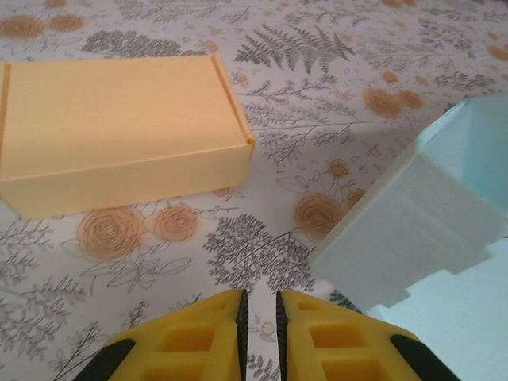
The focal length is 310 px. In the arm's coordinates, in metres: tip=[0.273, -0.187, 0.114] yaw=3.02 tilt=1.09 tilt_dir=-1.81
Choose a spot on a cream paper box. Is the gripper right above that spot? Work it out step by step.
Cream paper box: pixel (101, 132)
Going straight down, the gripper lands at: (224, 353)
Gap right in the image ≈ -0.088 m
Gap up in the image ≈ 0.112 m
Image right, in the arm's axes = (cos(yaw), sin(yaw)) = (cos(3.02), sin(3.02)) = (-0.993, 0.121)
Image up, in the arm's axes = (-sin(yaw), cos(yaw)) = (-0.121, -0.993)
Move = gap right × image right + gap up × image up = -0.088 × (-0.993, 0.121) + 0.112 × (-0.121, -0.993) = (0.074, -0.122) m
Goal = tip + move = (0.273, -0.187) + (0.074, -0.122) = (0.347, -0.309) m
Distance to move = √(0.074² + (-0.122)²) = 0.143 m
Lined up (within 0.02 m)? 0.143 ≥ 0.02, so no
